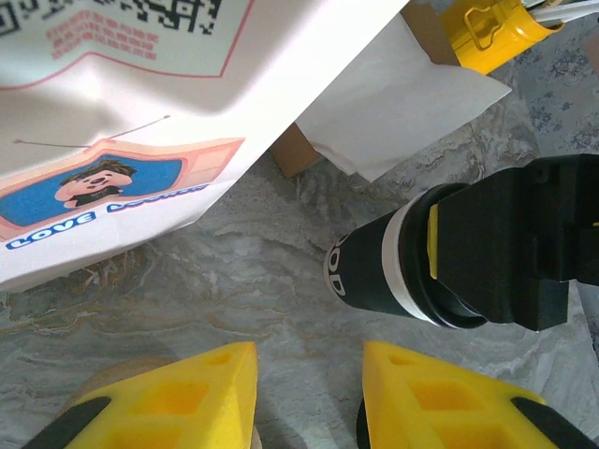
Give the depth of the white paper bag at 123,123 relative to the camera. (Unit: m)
roughly 0.083 meters
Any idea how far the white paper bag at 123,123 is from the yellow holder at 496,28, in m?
roughly 0.397 meters
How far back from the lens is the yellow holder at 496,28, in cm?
roughly 35.7 centimeters
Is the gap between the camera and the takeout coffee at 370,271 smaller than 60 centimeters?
yes
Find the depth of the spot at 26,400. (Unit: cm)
roughly 21.2 centimeters
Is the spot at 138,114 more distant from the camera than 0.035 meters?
yes
